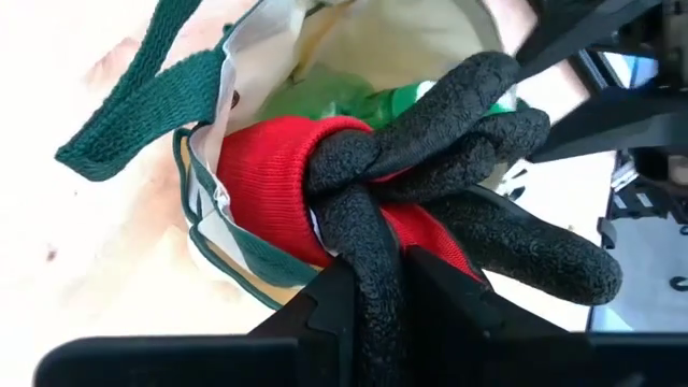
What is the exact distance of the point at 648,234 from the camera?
9.021 ft

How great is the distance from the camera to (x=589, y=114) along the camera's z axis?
161 millimetres

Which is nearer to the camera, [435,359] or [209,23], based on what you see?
[435,359]

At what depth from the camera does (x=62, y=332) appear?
0.190m

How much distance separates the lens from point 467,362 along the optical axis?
65 millimetres

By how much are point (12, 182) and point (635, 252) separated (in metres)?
3.400

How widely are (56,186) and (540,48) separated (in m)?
0.255

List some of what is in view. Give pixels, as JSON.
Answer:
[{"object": "green spray bottle", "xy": [392, 104]}]

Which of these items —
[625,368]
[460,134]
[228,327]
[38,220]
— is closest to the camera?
[625,368]

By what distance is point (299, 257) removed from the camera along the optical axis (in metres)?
0.106

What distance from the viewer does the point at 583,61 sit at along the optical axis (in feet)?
1.789

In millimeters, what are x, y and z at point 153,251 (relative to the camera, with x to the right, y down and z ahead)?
(-122, 34, 218)

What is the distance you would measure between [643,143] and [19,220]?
0.315 meters

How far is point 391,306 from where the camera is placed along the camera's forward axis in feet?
0.275

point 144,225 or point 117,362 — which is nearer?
point 117,362

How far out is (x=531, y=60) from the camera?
135mm

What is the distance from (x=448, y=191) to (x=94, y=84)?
22.8 centimetres

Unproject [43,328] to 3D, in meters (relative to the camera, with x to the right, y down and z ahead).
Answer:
(-0.164, 0.071, 0.186)
